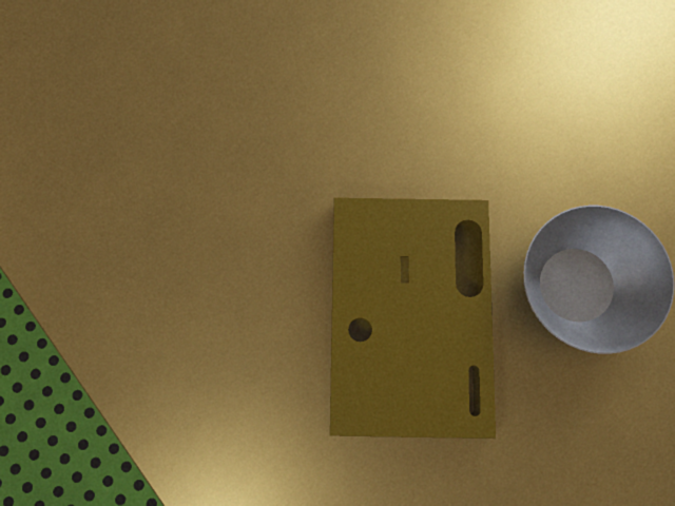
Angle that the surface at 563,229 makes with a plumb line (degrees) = 33
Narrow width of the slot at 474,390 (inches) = 0.4
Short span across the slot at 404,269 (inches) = 0.3
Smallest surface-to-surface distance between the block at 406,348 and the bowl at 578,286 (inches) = 1.1
